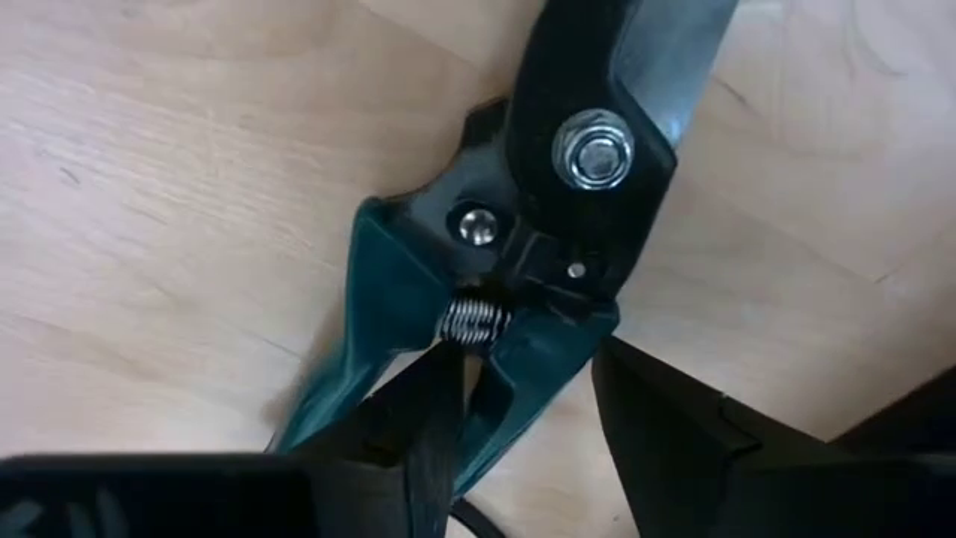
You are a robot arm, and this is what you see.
> What move in the plane perpendicular to the gripper's axis makes the tool tip face the pruning shears at (575, 195) head-on?
right 0.5 cm and up 4.0 cm
> In this picture, how far from the camera is the pruning shears at (575, 195)?
7.8 cm
